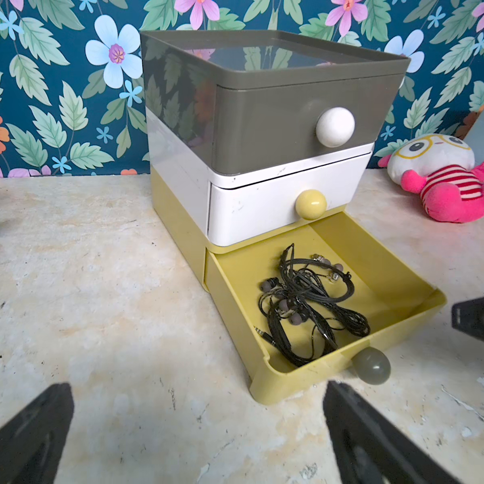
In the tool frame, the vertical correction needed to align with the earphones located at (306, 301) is 9.7 centimetres down.
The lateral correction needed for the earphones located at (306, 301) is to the right.
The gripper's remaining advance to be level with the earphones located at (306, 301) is 17.2 centimetres.
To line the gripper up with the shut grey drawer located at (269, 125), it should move 5.2 centimetres to the right and 6.9 centimetres up.
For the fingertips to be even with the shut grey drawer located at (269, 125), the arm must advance 16.7 centimetres.
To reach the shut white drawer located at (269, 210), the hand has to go right.
